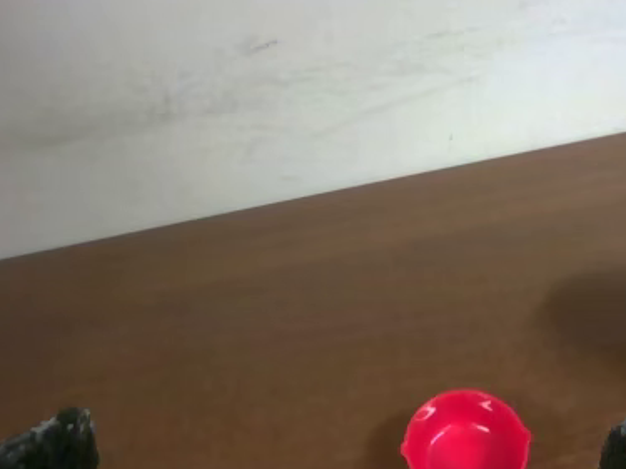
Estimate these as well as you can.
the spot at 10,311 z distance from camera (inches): 21.0
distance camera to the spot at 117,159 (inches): 24.4
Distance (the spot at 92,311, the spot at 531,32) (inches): 20.0
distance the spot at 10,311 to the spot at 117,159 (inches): 7.5
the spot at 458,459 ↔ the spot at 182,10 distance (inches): 18.9
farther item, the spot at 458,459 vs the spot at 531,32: spot at 531,32
